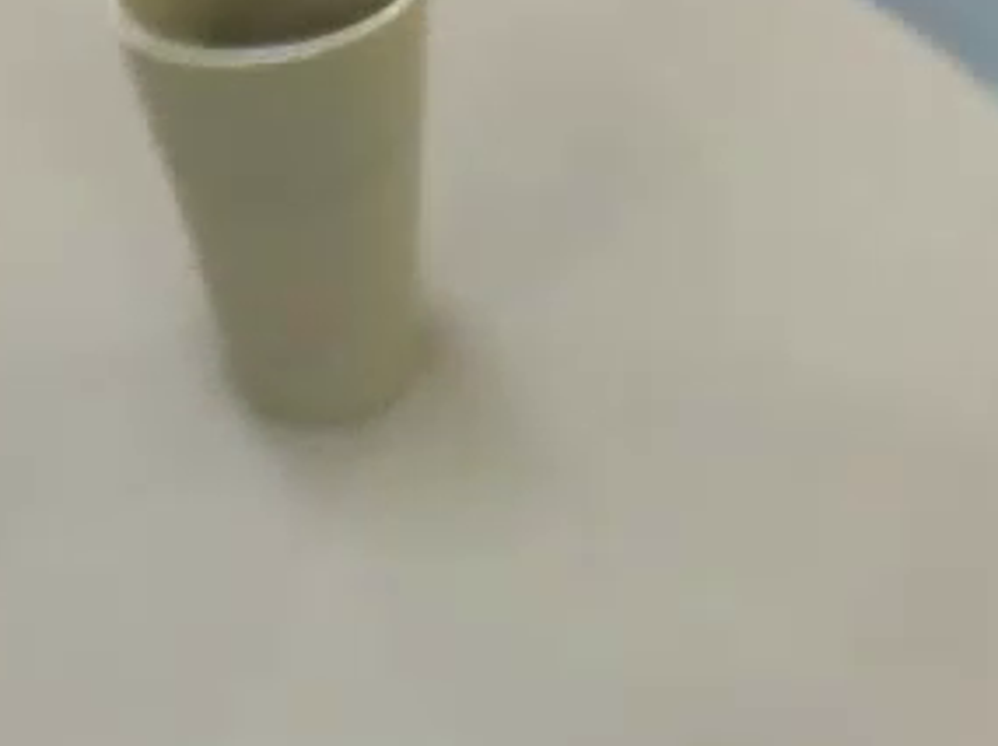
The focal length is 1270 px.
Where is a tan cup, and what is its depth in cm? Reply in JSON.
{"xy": [267, 12], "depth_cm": 36.3}
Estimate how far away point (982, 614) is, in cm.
37.0
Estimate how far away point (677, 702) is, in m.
0.364
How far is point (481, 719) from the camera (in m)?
0.367
